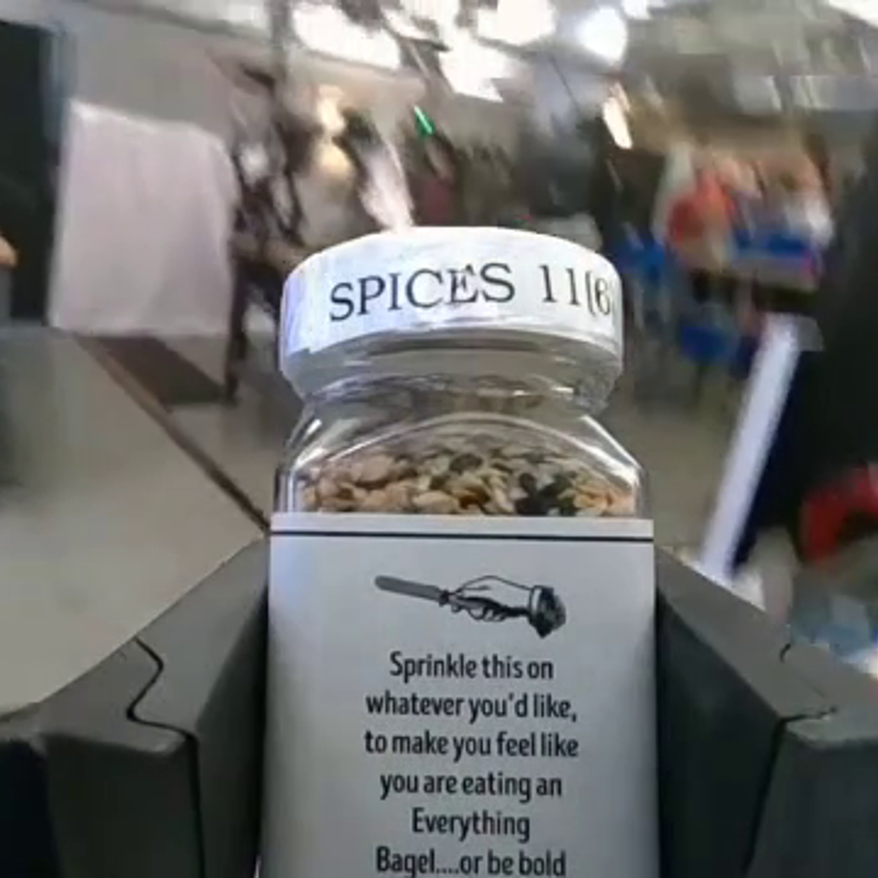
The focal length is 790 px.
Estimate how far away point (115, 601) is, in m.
2.293
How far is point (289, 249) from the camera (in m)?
3.529
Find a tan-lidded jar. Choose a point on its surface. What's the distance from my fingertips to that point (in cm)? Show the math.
Where the fingertips would meet: at (439, 584), depth ≈ 11.0 cm
Tan-lidded jar: at (449, 325), depth ≈ 8.4 cm
Ahead = object depth − fingertip depth = 8.4 − 11.0 = -2.6 cm
Right of the fingertips ≈ -0.1 cm
Down from the fingertips ≈ -3.2 cm
Total distance = √(ahead² + right² + down²) = √((-2.6)² + (-0.1)² + (-3.2)²) = 4.1 cm
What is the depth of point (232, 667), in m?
0.075
